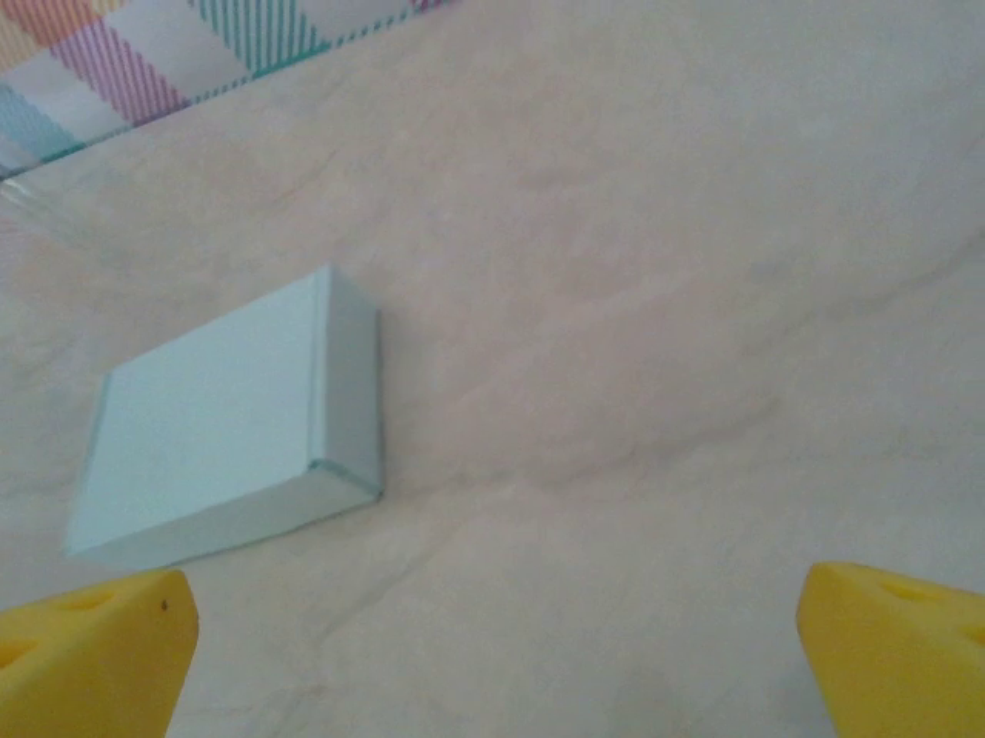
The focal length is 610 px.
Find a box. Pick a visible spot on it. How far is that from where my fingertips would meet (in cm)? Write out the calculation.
Where the fingertips would meet: pixel (495, 598), depth ≈ 9.3 cm
Box: pixel (237, 431), depth ≈ 25.5 cm
Forward = object depth − fingertip depth = 25.5 − 9.3 = 16.2 cm
Right of the fingertips ≈ -10.6 cm
Down from the fingertips ≈ -1.0 cm
Distance = √(forward² + right² + down²) = √(16.2² + (-10.6)² + (-1.0)²) = 19.4 cm
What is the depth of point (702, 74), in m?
0.283
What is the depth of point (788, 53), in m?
0.265
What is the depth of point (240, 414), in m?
0.259
